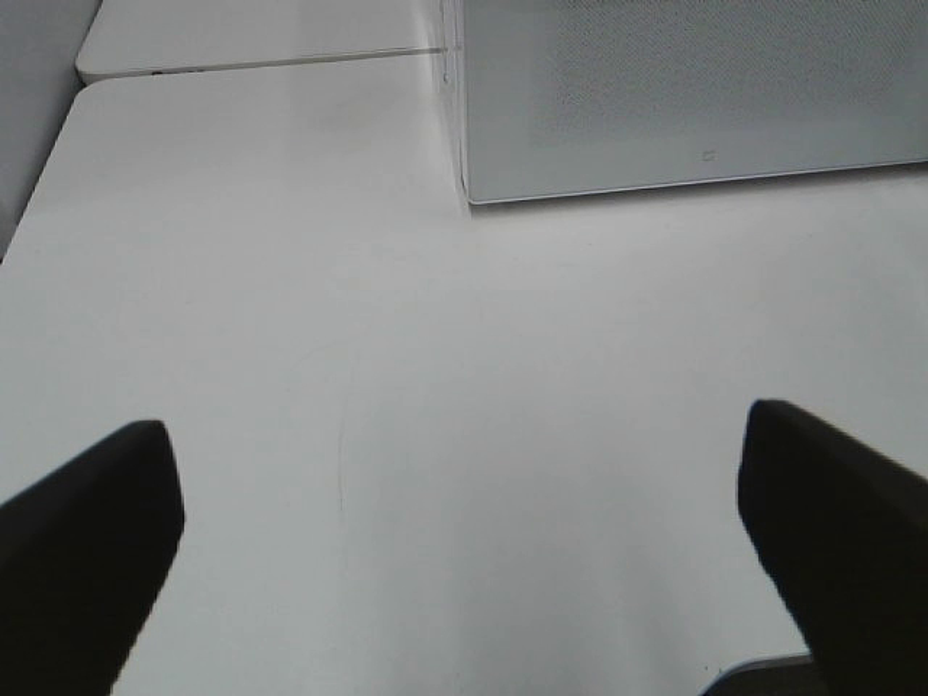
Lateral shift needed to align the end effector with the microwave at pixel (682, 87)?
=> Right: 147 millimetres.
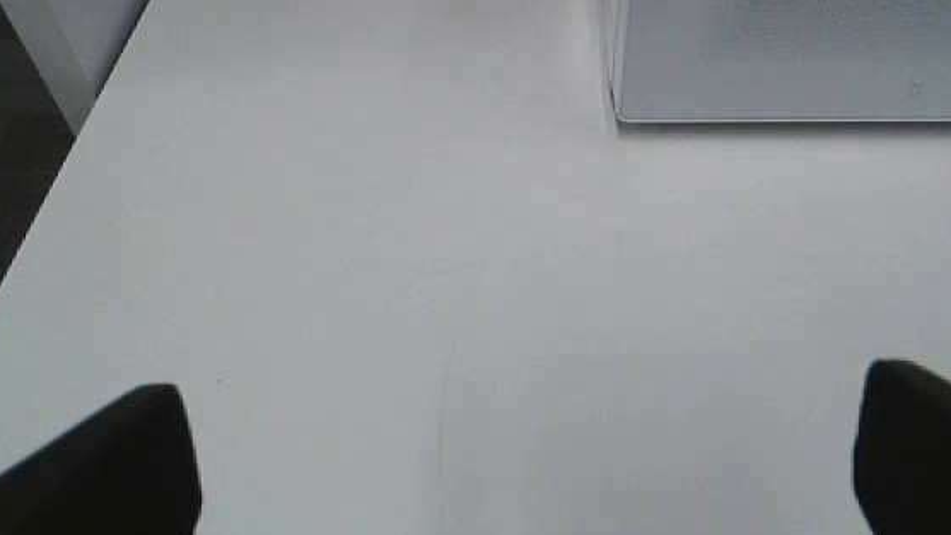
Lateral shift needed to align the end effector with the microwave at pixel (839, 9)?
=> Right: 175 millimetres.
